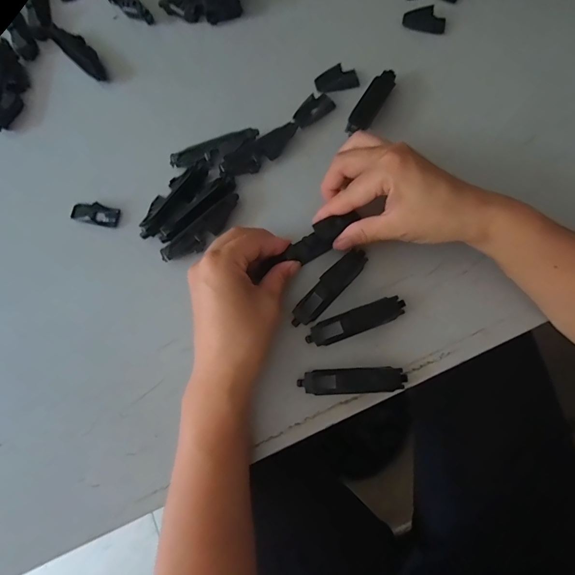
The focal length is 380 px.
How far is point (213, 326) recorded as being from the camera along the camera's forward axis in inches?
9.76

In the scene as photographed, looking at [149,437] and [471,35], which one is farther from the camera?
[471,35]

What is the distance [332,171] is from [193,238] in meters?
0.125

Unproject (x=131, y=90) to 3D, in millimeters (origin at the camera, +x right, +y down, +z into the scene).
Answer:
(-153, -193, 374)

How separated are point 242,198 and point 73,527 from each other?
0.290m

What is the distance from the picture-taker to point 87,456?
0.964 ft

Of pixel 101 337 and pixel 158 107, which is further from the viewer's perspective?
pixel 158 107

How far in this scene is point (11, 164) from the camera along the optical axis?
361mm

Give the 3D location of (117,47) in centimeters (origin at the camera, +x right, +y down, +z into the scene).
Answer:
(-16.8, -23.8, 37.8)

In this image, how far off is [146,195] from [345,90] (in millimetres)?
208

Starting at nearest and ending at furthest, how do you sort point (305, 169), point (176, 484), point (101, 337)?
point (176, 484)
point (101, 337)
point (305, 169)

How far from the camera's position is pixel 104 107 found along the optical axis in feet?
1.224

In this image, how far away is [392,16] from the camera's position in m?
0.380

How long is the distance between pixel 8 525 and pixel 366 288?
0.328 metres

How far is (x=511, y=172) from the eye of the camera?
35.3cm

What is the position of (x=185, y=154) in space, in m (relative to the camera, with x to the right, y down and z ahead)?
(-0.090, -0.117, 0.337)

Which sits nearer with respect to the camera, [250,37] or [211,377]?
[211,377]

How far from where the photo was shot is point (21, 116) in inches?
14.53

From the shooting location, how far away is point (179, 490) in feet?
0.770

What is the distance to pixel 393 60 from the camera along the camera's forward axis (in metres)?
0.360

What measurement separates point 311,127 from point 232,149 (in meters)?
0.078

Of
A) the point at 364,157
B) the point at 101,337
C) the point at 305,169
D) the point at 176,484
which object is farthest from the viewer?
the point at 305,169

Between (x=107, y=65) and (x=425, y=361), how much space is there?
1.324 feet
